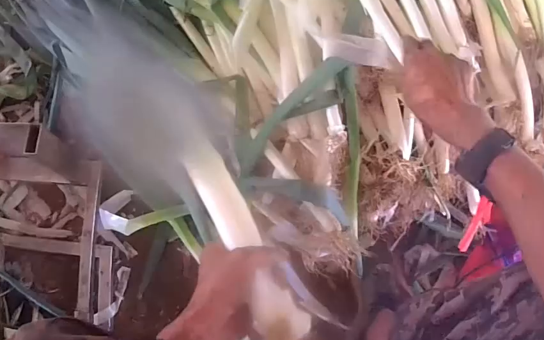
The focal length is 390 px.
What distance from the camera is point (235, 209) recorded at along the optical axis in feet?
1.44

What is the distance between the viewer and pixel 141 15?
0.73m

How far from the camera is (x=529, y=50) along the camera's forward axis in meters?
0.53

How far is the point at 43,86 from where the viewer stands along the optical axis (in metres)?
0.75

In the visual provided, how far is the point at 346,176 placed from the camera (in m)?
0.57

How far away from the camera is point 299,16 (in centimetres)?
55.3

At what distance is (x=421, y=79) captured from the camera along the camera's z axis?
0.40 m

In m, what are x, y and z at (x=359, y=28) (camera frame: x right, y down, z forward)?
(0.131, -0.214, 0.556)

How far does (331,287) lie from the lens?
71.7 centimetres

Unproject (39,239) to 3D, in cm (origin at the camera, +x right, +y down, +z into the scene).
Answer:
(-49.8, 15.1, 72.9)

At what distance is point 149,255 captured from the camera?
73.7 centimetres
